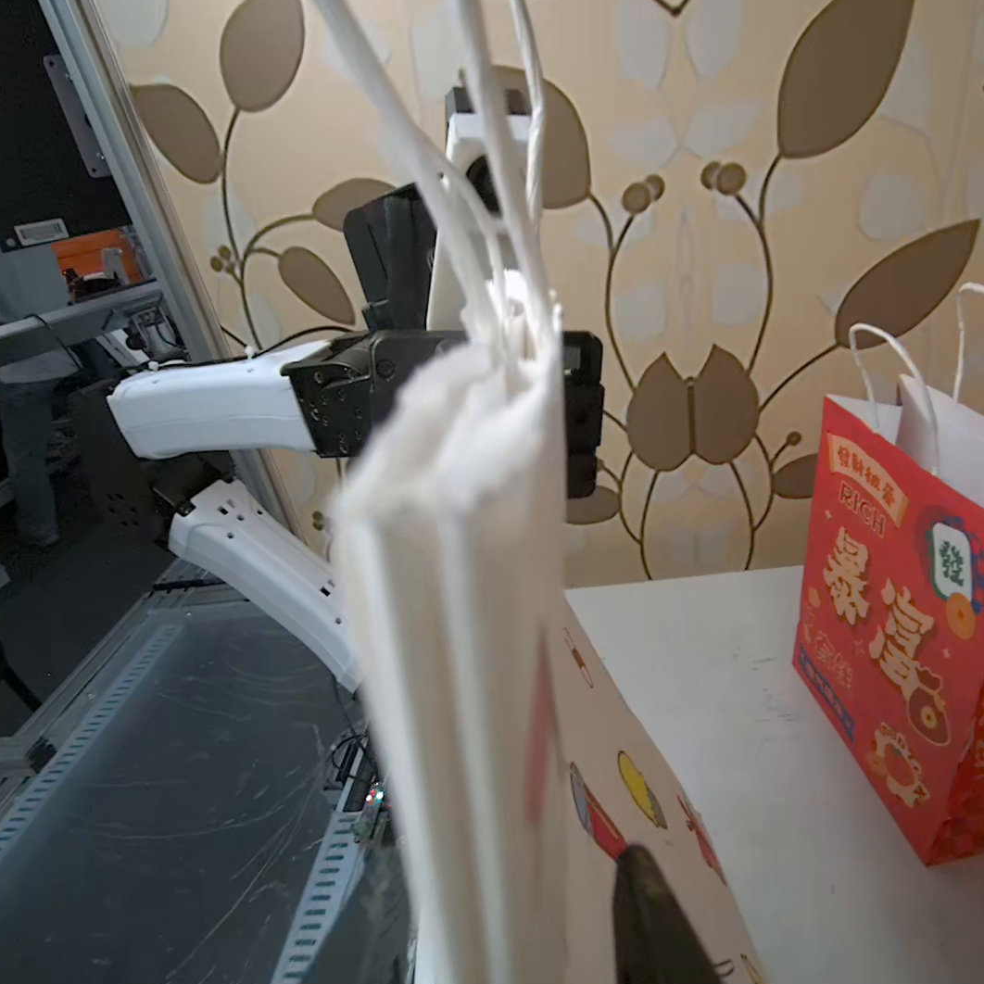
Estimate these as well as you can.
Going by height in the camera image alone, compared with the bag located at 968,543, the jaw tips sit lower.
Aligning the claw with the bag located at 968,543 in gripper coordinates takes 260 millimetres to the right and 76 millimetres down.
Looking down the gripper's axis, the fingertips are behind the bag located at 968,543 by 258 millimetres.
